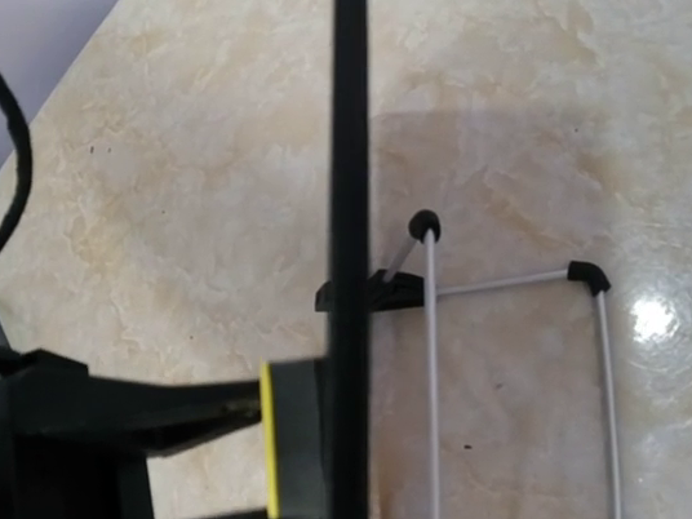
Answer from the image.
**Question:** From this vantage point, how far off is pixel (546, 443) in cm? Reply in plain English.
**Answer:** 33.7 centimetres, roughly.

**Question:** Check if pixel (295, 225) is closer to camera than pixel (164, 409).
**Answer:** no

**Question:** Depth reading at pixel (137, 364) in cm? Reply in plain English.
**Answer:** Close to 49.5 centimetres.

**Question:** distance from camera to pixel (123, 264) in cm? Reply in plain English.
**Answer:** The depth is 53.4 centimetres.

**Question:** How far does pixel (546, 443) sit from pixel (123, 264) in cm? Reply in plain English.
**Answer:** ~36.6 centimetres

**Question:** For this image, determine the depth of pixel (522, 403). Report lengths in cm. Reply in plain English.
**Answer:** 34.9 centimetres or so.

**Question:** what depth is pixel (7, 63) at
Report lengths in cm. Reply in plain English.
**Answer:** Roughly 64.7 centimetres from the viewpoint.

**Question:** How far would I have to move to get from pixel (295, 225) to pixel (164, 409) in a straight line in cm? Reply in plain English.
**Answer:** 28.9 centimetres or so.

